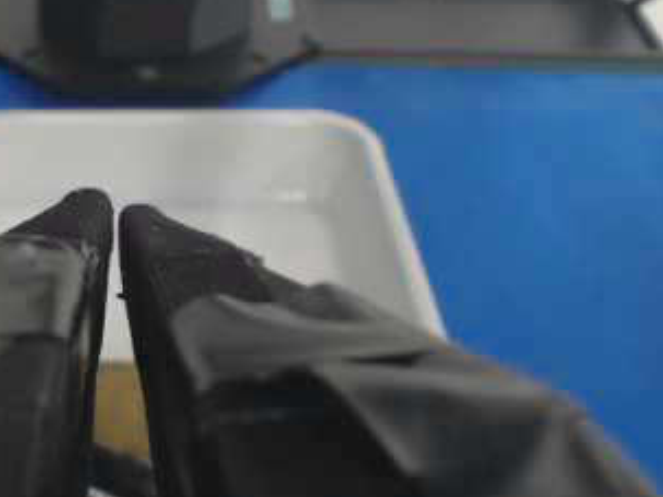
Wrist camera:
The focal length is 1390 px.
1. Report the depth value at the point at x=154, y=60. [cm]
69.3
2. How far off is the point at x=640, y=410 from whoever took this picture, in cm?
53.6
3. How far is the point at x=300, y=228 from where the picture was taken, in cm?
61.1
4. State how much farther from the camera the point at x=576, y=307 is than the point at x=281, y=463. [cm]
52.4
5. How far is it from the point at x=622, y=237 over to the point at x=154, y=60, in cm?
24.1
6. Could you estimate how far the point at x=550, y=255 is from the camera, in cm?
61.6
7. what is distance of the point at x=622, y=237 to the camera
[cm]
63.4
